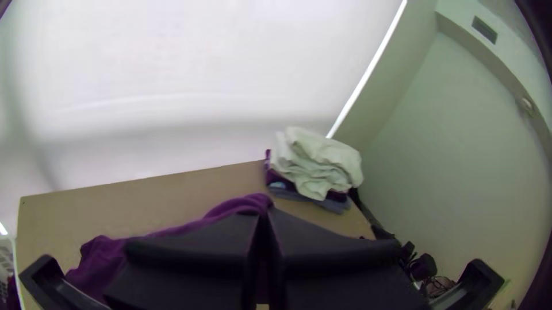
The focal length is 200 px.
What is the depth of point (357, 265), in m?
0.04
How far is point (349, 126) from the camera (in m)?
1.11
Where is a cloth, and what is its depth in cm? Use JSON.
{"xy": [317, 162], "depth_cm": 60.8}
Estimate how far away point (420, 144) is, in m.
1.20
